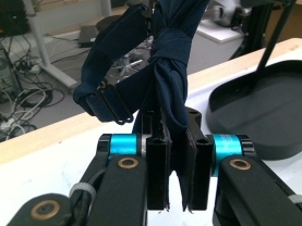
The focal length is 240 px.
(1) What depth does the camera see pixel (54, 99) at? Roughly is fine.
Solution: 60 inches.
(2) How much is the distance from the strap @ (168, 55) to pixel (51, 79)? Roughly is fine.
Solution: 69 inches.
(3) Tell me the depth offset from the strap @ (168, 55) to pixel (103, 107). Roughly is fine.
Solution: 2 inches.
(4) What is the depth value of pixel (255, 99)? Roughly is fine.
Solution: 17 inches.
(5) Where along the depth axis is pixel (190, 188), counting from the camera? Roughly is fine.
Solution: 3 inches.
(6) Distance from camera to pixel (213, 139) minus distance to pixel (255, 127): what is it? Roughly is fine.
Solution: -11 inches.
